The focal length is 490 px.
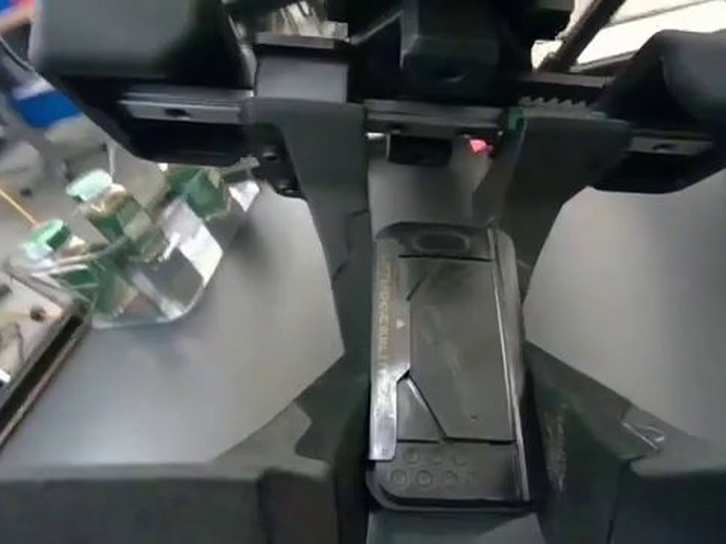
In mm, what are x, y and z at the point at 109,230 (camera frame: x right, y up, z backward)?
(-275, 45, -556)

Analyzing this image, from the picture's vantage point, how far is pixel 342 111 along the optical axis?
0.367 ft

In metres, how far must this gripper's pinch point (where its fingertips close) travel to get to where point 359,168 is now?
0.05

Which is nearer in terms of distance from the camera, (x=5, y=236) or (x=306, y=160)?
(x=306, y=160)

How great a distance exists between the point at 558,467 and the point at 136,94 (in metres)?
0.13

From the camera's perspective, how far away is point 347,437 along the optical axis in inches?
2.61

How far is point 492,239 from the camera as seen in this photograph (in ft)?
0.33

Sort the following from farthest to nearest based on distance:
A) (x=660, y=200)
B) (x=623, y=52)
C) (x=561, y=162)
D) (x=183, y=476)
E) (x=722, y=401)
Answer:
(x=623, y=52)
(x=660, y=200)
(x=722, y=401)
(x=561, y=162)
(x=183, y=476)

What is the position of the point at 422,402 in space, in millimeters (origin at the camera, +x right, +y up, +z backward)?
(10, -22, -83)

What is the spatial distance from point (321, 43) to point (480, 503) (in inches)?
4.17

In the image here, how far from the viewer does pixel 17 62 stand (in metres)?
3.27

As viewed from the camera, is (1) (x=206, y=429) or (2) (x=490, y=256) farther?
(1) (x=206, y=429)

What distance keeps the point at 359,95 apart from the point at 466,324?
0.07 m

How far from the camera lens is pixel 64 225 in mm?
499

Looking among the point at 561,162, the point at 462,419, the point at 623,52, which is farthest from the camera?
the point at 623,52

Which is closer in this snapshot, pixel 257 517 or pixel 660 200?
pixel 257 517

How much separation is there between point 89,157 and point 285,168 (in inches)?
163.92

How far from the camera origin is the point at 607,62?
20.40 inches

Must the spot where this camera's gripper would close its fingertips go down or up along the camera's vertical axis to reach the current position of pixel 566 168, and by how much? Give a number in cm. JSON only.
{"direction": "up", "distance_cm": 4.6}

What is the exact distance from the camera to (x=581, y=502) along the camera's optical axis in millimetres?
69

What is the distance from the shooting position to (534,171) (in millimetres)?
119

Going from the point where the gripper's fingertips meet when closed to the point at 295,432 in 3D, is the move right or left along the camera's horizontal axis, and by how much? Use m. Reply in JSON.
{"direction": "left", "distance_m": 0.028}

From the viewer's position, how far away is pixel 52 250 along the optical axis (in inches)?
18.90

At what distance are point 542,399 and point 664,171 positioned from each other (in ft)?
0.37

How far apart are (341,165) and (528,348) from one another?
0.06 metres

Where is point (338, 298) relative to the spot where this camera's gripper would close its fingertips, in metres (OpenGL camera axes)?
(-0.025, 0.014, -0.014)

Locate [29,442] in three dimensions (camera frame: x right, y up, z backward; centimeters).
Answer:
(-30.4, -15.6, -46.9)
